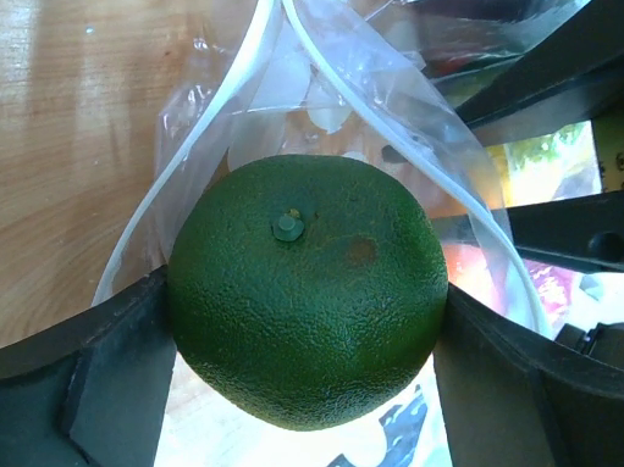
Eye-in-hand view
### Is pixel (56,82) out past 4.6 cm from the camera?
Yes.

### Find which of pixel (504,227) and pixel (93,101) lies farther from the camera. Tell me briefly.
Pixel (504,227) is further away.

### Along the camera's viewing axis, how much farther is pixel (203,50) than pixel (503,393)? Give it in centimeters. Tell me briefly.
4.3 cm, approximately.

